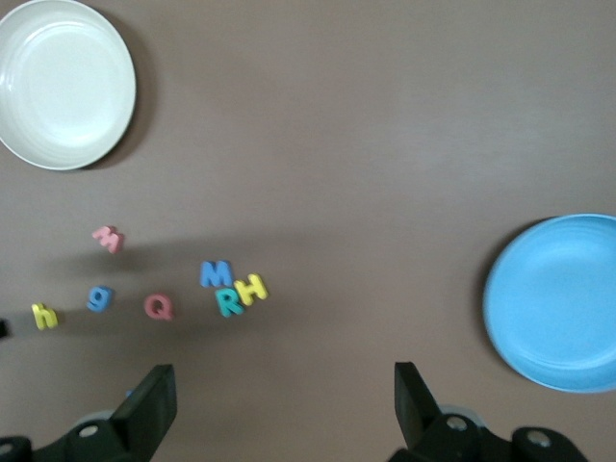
How far do the arm's fingertips sit from the blue plate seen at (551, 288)? Answer in a sentence. Measured from the fingertips, the blue plate is 380 mm away.
